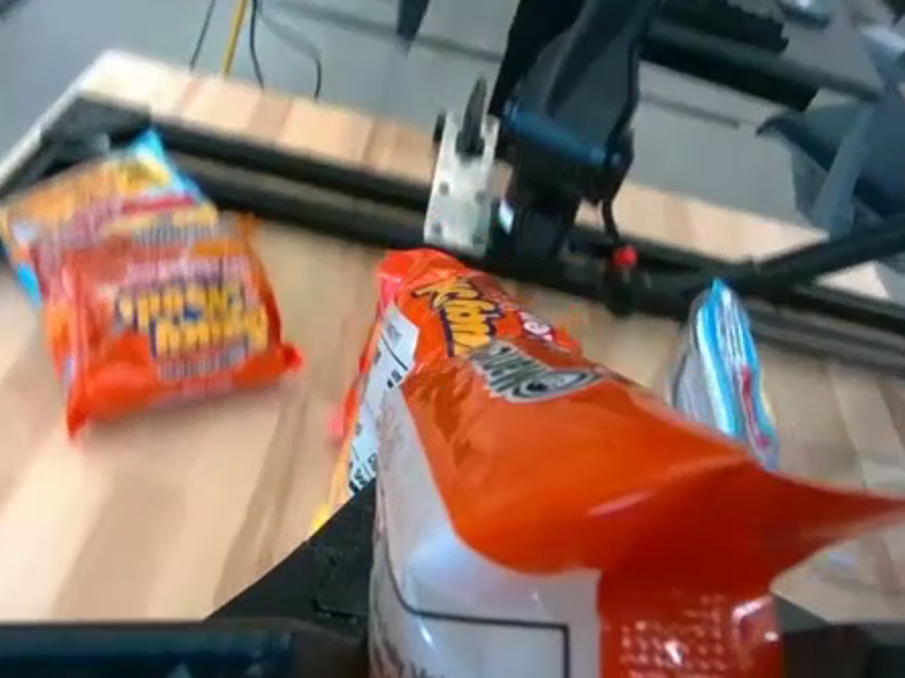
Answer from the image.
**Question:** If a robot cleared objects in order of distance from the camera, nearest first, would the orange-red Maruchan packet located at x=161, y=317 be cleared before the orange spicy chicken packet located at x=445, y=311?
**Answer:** No.

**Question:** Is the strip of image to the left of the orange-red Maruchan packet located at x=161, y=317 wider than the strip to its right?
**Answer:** No.

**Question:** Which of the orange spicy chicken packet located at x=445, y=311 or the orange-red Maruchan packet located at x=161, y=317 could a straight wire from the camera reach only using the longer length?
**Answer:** The orange-red Maruchan packet.

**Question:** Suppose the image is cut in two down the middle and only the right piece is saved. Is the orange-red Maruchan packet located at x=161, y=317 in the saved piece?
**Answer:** No.

